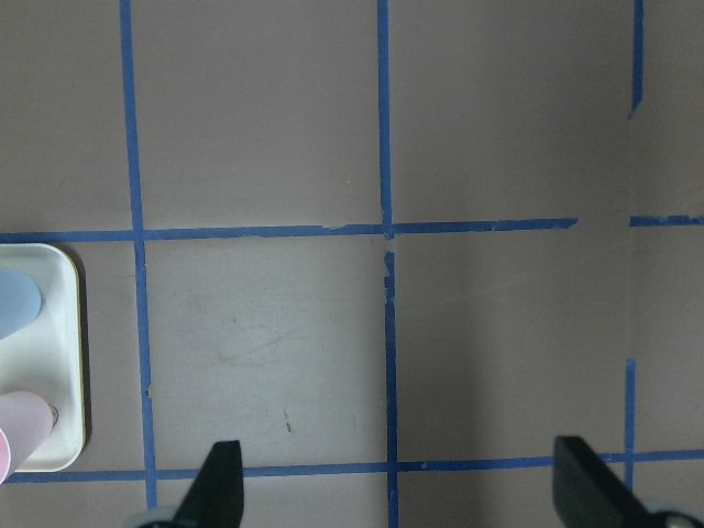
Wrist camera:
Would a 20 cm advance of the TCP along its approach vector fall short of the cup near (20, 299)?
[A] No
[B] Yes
[B] Yes
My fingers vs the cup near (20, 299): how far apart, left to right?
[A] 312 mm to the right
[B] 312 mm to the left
[B] 312 mm to the left
